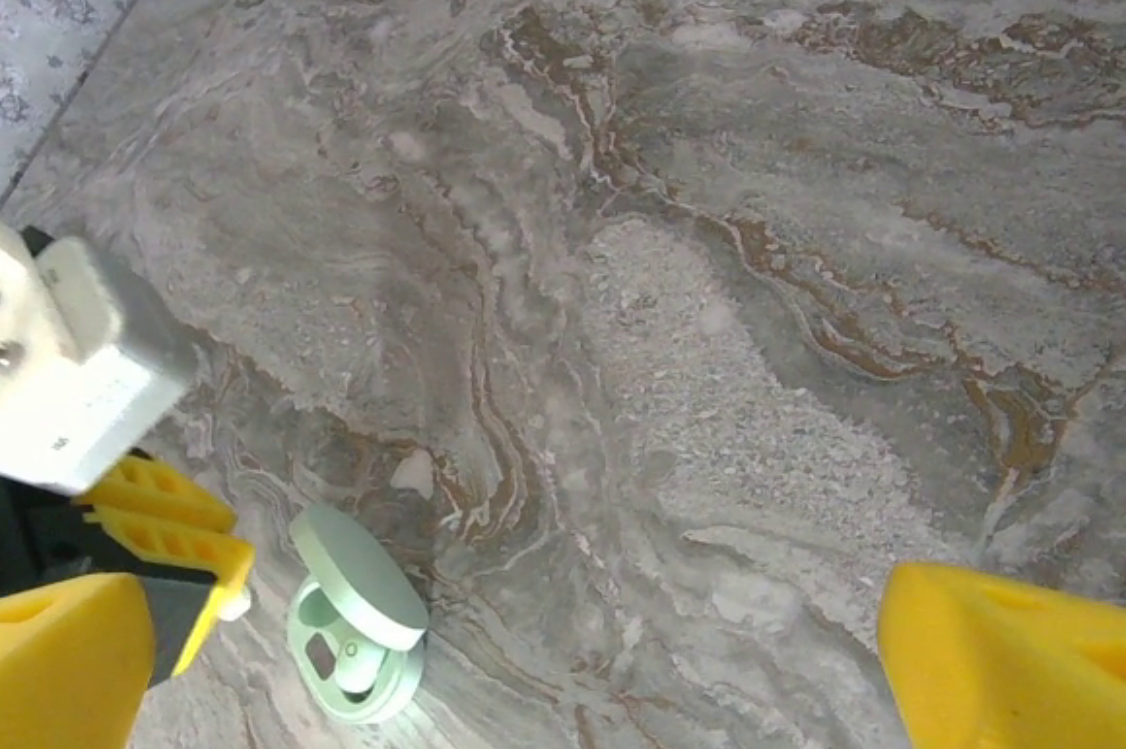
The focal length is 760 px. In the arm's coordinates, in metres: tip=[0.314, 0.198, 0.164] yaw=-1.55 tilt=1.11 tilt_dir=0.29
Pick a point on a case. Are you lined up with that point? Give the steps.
Case: pixel (356, 645)
Where the gripper would land if it went straight down: (780, 719)
Gap right in the picture ≈ -0.122 m
Gap up in the picture ≈ 0.028 m
Picture right, in the arm's axes = (cos(yaw), sin(yaw)) = (cos(-1.55), sin(-1.55)) = (0.021, -1.000)
Picture up, in the arm's axes = (-sin(yaw), cos(yaw)) = (1.000, 0.021)
Move = gap right × picture right + gap up × picture up = -0.122 × (0.021, -1.000) + 0.028 × (1.000, 0.021) = (0.025, 0.123) m
Goal = tip + move = (0.314, 0.198) + (0.025, 0.123) = (0.339, 0.321) m
Length of the move = √(0.025² + 0.123²) = 0.126 m
Lined up (within 0.02 m)? 0.126 ≥ 0.02, so no
